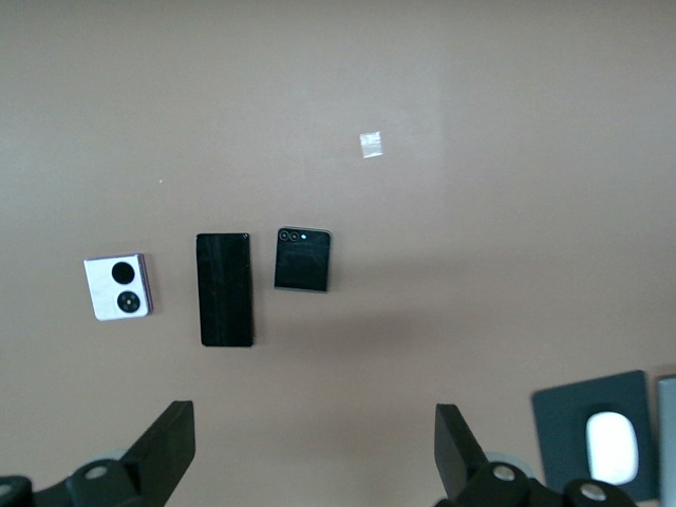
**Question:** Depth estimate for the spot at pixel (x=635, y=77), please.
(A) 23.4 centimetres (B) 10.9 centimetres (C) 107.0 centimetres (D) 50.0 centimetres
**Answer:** (D)

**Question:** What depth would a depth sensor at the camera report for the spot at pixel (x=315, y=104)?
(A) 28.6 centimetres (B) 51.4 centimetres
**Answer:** (B)

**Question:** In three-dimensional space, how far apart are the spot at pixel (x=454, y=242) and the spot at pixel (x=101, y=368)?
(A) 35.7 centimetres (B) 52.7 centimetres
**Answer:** (B)

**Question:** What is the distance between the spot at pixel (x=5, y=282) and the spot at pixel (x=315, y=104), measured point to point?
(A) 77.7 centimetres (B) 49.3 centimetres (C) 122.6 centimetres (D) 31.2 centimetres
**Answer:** (B)

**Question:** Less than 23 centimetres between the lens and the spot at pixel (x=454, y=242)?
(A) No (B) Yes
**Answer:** (A)

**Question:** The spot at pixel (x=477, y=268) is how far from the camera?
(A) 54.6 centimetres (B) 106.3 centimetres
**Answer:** (A)

